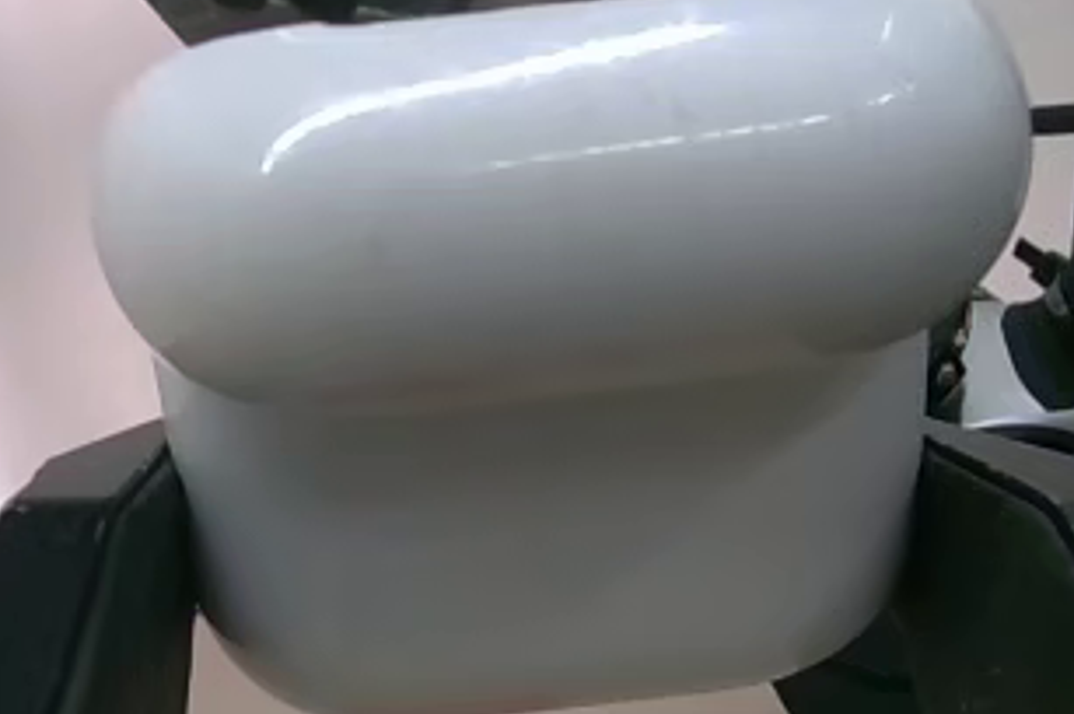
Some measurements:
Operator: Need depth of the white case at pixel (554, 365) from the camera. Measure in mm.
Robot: 75
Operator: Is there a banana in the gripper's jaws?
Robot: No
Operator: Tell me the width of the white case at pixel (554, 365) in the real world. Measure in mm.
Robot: 45
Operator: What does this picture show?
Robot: A glossy white case with rounded edges sits between two dark gripper jaws, with some dark equipment in the background.
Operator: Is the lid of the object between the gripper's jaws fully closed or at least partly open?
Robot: At least partly open
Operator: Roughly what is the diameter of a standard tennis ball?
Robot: A standard tennis ball is about 6.7 centimetres across.
